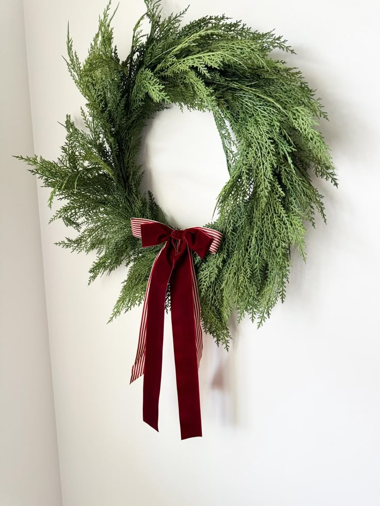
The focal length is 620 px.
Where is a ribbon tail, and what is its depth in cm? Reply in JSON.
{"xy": [186, 345], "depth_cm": 113.5}
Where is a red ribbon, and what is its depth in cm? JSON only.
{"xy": [181, 319], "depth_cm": 112.8}
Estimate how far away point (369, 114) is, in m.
1.039
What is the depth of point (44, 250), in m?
1.391
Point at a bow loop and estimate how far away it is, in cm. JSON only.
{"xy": [154, 233], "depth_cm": 113.1}
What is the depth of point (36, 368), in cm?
140.6
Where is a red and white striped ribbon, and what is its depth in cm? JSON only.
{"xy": [195, 295], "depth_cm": 112.3}
